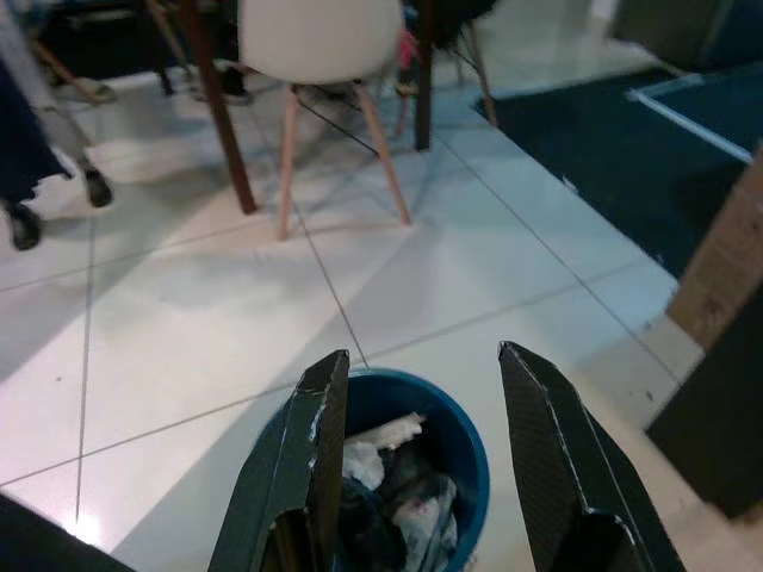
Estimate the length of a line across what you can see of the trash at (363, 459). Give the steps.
Physical size ≈ 5.4 cm
Opposite edges: (363, 442), (363, 484)
Size in the image = 484 - 442 = 42 px
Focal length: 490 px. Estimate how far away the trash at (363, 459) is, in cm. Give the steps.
Depth = focal length * physical size / size in the image = 490 * 5.4 / 42 = 63.0 cm
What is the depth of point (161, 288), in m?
1.118
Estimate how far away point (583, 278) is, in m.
1.142
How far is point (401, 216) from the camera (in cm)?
126.9
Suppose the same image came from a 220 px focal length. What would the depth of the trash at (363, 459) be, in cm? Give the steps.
Depth = focal length * physical size / size in the image = 220 * 5.4 / 42 = 28.3 cm
